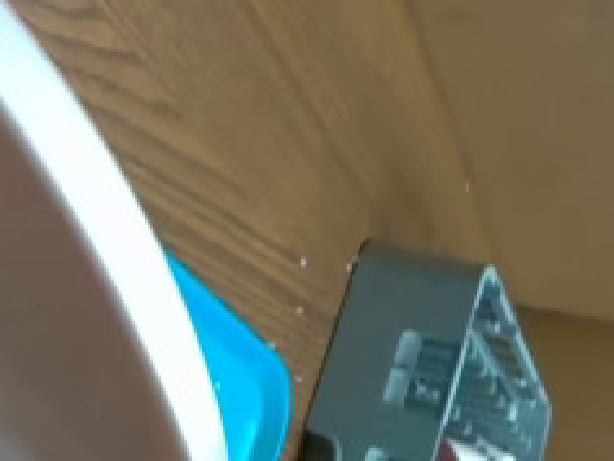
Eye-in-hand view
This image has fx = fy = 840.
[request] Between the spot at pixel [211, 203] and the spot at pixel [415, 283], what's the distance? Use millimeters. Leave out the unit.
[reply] 244
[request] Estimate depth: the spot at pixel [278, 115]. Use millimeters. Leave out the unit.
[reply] 544
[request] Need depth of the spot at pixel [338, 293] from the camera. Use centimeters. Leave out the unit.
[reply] 67
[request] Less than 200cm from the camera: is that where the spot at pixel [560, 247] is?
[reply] Yep.
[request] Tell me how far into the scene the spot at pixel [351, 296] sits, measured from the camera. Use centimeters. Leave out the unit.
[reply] 69
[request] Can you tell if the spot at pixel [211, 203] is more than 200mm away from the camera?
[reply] Yep.
